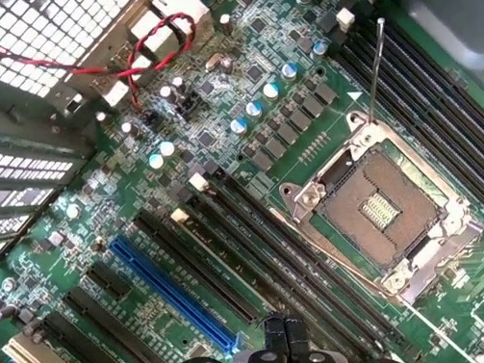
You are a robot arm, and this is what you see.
Cropping away the half of the image with the empty CPU socket, which half would be kept, right or left? Answer in JSON.
Answer:
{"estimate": "left"}
Sweeping your eyes across from the right edge, would the empty CPU socket be seen before or after the midpoint? Answer in JSON.
Answer:
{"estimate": "before"}
